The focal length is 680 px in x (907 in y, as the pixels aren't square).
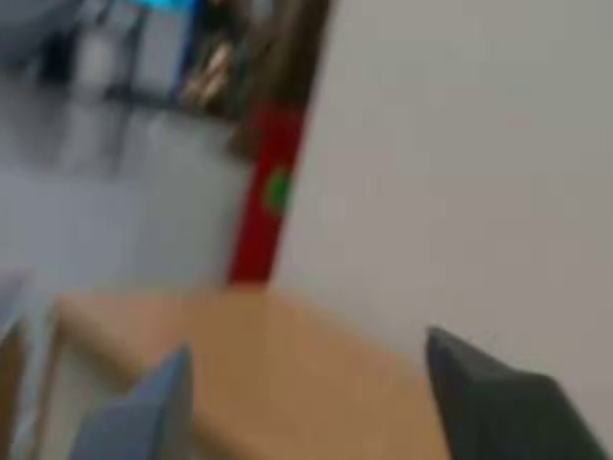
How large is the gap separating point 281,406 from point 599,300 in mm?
359

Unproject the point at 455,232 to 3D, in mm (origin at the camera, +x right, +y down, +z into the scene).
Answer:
(161, 3, 763)

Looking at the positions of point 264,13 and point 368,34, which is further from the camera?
point 264,13

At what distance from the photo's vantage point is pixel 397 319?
0.792m

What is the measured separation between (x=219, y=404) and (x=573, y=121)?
438 mm

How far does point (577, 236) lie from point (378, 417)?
0.275 metres

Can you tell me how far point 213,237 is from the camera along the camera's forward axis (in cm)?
121.8

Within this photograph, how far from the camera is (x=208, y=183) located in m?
1.218

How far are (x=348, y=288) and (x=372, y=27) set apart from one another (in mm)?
229

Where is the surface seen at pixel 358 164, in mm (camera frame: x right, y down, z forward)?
(59, -56, 824)

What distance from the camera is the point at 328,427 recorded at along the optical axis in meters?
0.509

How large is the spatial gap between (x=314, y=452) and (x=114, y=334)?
167mm

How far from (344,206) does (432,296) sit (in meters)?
0.136

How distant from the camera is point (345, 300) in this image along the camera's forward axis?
82.4 cm

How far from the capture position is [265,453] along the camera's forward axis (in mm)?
432

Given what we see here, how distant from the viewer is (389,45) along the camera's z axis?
809 millimetres

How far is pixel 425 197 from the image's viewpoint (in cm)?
78.1

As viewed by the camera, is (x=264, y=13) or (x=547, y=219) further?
(x=264, y=13)

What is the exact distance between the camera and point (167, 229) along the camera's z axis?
1251 mm

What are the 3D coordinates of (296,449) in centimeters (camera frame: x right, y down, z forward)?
(-0.7, 11.3, 45.9)

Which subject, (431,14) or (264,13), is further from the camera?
(264,13)
